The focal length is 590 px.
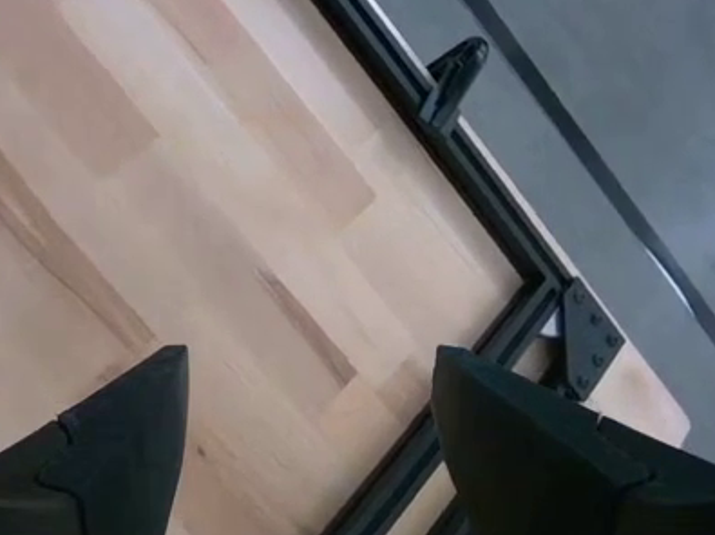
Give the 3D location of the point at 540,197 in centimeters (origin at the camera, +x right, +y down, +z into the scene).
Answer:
(48.5, -18.8, 169.3)

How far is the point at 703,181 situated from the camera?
6.686ft

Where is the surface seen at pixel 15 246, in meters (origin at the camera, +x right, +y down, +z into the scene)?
(-0.171, -0.011, 0.272)

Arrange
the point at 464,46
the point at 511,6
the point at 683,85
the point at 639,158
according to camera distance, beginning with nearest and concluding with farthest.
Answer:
the point at 464,46 → the point at 511,6 → the point at 639,158 → the point at 683,85

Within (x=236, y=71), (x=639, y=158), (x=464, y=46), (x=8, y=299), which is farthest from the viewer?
(x=639, y=158)

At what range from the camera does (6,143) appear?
27.7 cm

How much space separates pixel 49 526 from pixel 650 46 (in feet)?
7.564

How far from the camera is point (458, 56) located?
40.6 centimetres

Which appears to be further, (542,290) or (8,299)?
(542,290)

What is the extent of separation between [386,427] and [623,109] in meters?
1.826

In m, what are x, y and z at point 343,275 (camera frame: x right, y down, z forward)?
(-0.010, 0.005, 0.365)

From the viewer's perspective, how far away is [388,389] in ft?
1.210

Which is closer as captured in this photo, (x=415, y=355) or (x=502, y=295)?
(x=415, y=355)

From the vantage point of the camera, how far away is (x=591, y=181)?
70.81 inches

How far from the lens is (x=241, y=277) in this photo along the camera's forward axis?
1.087 feet

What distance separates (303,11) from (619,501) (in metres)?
0.370

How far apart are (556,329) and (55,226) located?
32.2 centimetres

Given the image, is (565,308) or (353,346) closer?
(353,346)

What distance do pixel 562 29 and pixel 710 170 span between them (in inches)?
27.10

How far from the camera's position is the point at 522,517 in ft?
0.268

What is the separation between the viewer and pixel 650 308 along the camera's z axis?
1836 mm

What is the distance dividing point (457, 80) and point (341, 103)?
0.251ft

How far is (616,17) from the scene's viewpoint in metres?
1.968
